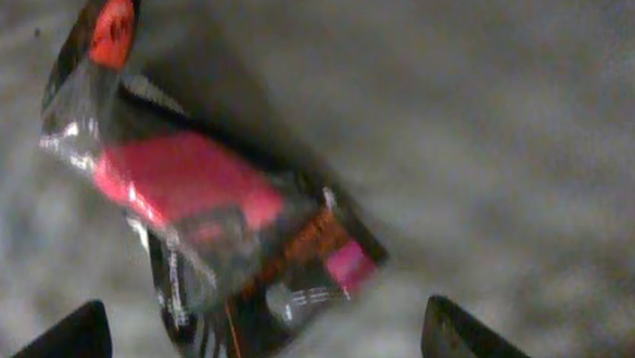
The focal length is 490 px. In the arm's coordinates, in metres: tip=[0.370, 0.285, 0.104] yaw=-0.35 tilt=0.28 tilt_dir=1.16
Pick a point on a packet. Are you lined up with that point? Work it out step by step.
Packet: at (266, 254)
Going straight down, the gripper lands at: (262, 220)
Error right in the picture ≈ 0.002 m
Error up in the picture ≈ -0.014 m
Picture right, in the arm's axes = (cos(yaw), sin(yaw)) = (cos(-0.35), sin(-0.35)) = (0.939, -0.343)
Picture up, in the arm's axes = (-sin(yaw), cos(yaw)) = (0.343, 0.939)
Move = error right · picture right + error up · picture up = 0.002 · (0.939, -0.343) + (-0.014) · (0.343, 0.939) = (-0.003, -0.014) m
Target = tip + move = (0.370, 0.285) + (-0.003, -0.014) = (0.367, 0.271) m
Distance to move = √((-0.003)² + (-0.014)²) = 0.014 m
Lined up (within 0.02 m)? 0.014 < 0.02, so yes
